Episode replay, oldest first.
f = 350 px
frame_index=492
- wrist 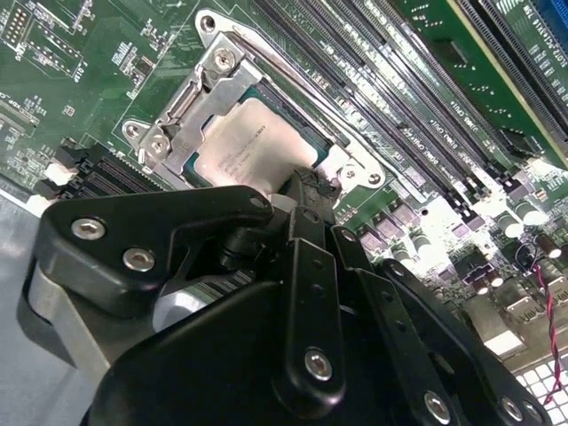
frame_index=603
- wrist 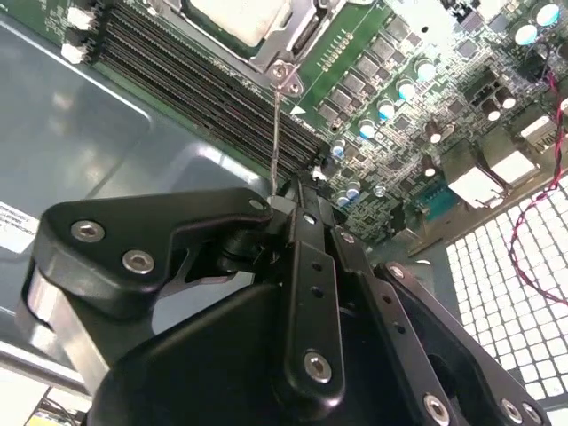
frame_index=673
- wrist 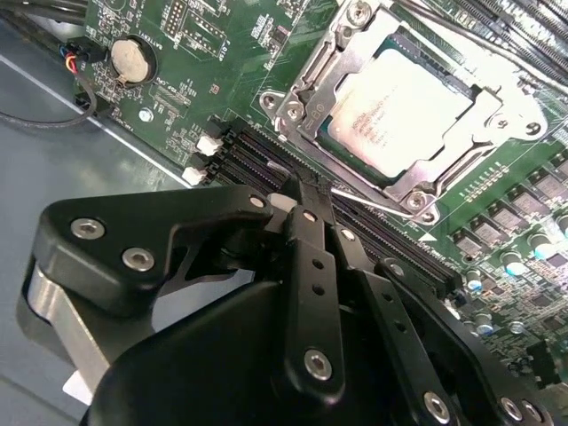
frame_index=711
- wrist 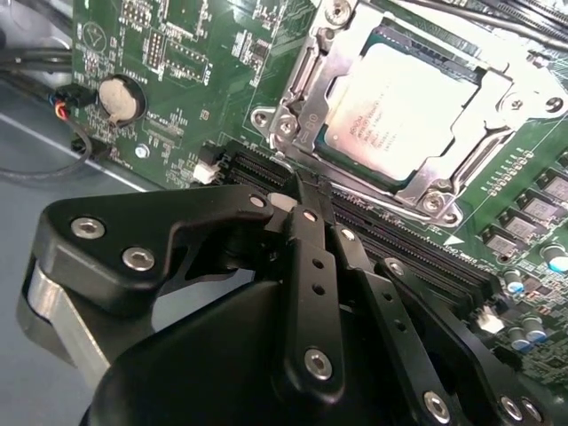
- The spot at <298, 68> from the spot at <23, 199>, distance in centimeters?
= 13.4
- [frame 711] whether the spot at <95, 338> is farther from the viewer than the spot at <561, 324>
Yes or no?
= no
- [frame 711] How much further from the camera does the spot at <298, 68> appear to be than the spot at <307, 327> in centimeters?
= 6.5
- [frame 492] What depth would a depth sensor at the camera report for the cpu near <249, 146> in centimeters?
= 14.7
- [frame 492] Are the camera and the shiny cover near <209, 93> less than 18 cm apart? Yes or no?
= yes
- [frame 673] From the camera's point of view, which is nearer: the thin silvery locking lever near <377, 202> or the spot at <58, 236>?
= spot at <58, 236>
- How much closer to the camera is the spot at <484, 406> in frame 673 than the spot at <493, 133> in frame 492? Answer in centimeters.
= 6.6
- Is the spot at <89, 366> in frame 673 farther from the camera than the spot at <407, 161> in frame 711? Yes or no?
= no
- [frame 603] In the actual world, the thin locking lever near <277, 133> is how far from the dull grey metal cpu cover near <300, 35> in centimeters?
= 5.4
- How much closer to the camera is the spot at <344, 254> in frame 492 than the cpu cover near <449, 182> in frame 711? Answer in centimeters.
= 2.7
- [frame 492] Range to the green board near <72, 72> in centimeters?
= 14.1
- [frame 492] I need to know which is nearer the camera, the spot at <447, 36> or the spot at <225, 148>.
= spot at <447, 36>
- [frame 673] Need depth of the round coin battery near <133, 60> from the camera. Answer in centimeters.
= 16.5
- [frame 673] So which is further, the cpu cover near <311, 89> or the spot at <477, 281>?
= spot at <477, 281>
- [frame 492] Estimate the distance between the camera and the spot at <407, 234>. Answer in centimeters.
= 17.7
